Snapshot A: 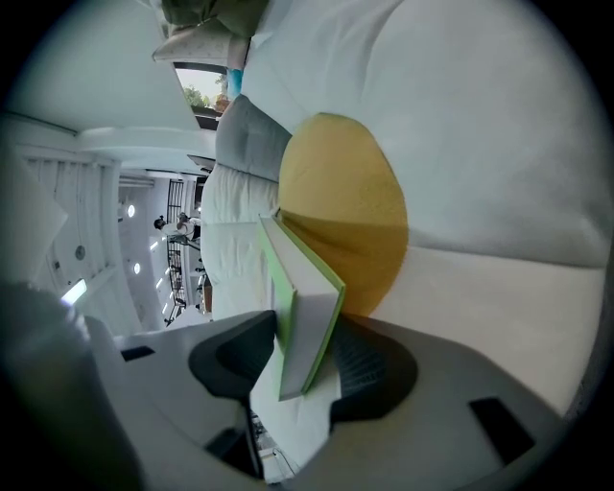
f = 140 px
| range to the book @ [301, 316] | 0.077 meters |
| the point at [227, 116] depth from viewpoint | 0.331 meters |
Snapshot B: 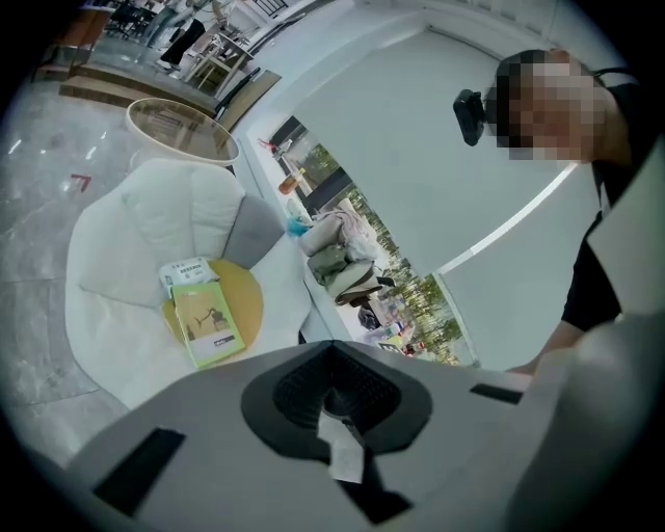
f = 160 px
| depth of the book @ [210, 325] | 0.375 meters |
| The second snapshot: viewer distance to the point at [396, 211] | 0.781 meters |
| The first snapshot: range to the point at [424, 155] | 0.064 meters |
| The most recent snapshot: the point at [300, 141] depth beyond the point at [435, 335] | 0.226 meters |
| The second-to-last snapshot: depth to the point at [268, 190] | 0.422 meters |
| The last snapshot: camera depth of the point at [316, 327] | 0.792 meters |
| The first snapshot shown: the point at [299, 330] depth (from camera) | 0.079 meters |
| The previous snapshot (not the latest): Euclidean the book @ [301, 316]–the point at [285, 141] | 0.395 meters |
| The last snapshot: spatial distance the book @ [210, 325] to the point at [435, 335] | 1.545 meters |
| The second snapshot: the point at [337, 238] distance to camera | 0.789 meters |
